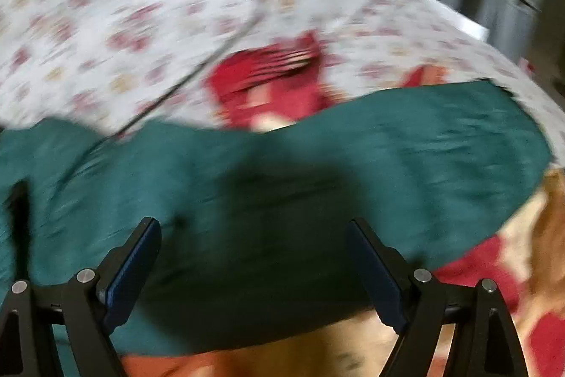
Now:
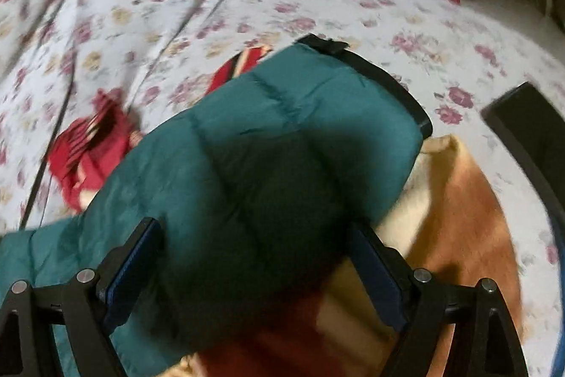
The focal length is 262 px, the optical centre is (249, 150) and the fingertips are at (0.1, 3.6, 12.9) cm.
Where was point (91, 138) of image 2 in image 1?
[290, 68]
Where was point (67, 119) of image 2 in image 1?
[245, 41]
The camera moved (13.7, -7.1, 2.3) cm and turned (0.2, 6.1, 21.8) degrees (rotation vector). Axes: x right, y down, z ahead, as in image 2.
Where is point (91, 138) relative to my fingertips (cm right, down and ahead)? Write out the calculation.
Match in image 1: (290, 68)
Lens distortion: too large to triangulate
Depth by eye ≈ 21.9 cm
Right of the camera ≈ -15.2 cm
Down from the camera ≈ -1.2 cm
From the fingertips = (right, down, depth) - fingertips = (-15.2, -1.2, 21.9) - (0.1, 3.6, 12.9) = (-15.3, -4.8, 9.0) cm
Would the fingertips close on that exact spot? no
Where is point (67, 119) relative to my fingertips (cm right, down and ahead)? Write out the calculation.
Match in image 1: (245, 41)
Lens distortion: too large to triangulate
Depth by eye ≈ 25.6 cm
Right of the camera ≈ -21.7 cm
Down from the camera ≈ -3.7 cm
From the fingertips = (right, down, depth) - fingertips = (-21.7, -3.7, 25.6) - (0.1, 3.6, 12.9) = (-21.8, -7.3, 12.7) cm
Would the fingertips close on that exact spot? no
